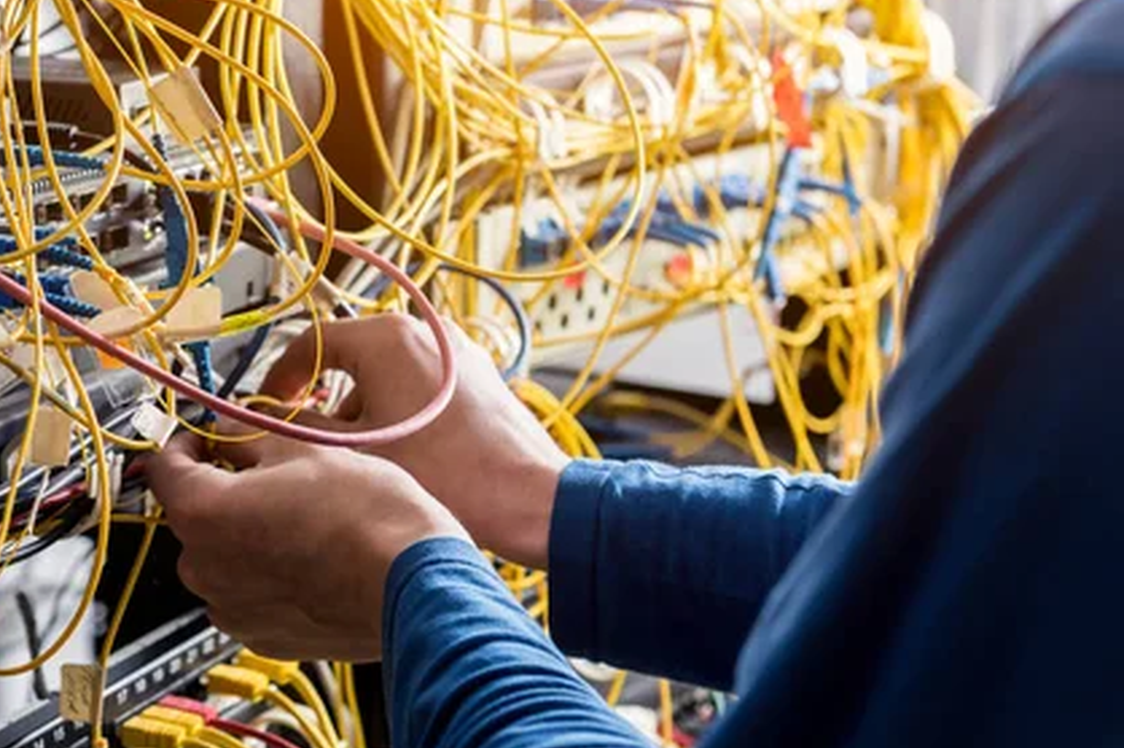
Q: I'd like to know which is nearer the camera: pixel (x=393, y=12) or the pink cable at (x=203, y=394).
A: the pink cable at (x=203, y=394)
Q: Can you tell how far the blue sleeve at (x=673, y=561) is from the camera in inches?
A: 58.6 inches
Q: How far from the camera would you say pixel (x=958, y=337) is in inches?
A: 41.1 inches
